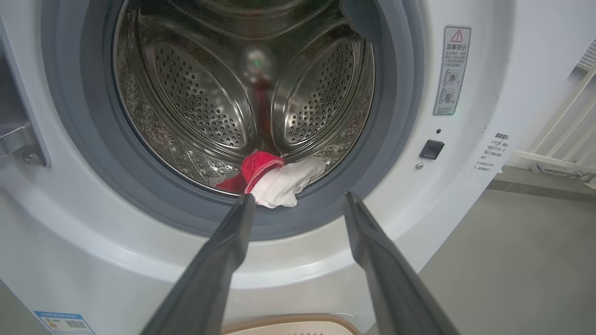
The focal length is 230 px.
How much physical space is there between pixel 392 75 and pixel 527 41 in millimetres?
114

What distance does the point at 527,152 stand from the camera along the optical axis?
1370mm

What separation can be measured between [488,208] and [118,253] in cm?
143.7

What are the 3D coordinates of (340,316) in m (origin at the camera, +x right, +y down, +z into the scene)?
(0.073, 0.266, 0.387)

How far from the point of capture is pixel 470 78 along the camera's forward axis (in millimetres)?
213

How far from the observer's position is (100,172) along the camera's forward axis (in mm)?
209

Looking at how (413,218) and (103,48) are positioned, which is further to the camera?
(413,218)

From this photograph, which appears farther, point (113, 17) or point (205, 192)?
point (205, 192)

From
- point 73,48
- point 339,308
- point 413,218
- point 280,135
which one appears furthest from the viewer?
point 280,135

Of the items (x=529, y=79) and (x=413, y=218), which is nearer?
(x=529, y=79)

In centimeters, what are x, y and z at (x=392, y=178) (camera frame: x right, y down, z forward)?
(11.2, 1.9, 26.8)

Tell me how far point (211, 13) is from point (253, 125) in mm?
252

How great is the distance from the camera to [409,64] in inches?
7.75

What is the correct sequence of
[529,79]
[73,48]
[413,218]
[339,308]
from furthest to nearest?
[339,308] > [413,218] > [529,79] > [73,48]

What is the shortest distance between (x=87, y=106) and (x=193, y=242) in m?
0.177

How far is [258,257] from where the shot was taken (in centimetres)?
30.3

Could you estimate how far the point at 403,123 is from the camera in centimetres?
22.8

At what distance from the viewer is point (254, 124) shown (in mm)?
575

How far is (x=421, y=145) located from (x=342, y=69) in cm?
31.5

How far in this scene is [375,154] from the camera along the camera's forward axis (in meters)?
0.249

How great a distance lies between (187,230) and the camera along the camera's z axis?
263 mm

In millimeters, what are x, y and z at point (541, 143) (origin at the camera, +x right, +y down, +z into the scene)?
(1505, -117, 1336)

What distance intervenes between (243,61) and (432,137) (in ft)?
1.355
